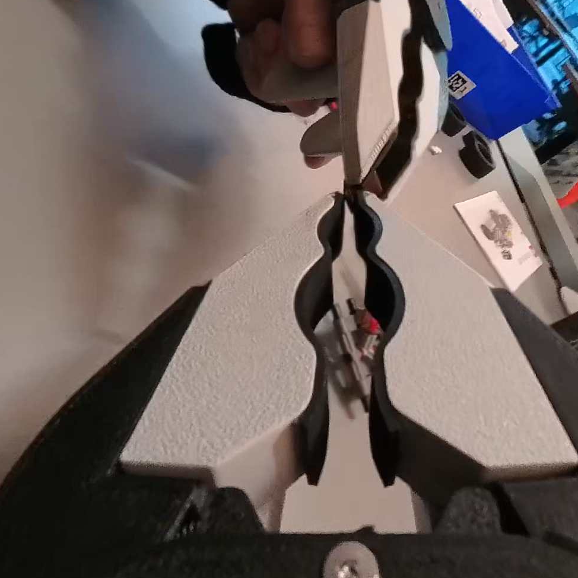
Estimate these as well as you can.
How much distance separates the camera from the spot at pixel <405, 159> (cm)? 15.6 cm.
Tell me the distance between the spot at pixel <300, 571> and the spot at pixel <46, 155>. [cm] Somewhere around 20.4 cm.
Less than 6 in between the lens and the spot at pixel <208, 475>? yes
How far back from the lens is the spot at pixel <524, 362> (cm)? Around 7.6 cm.
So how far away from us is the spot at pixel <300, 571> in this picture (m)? I'd say 0.054 m.
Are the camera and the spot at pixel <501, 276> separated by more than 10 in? yes
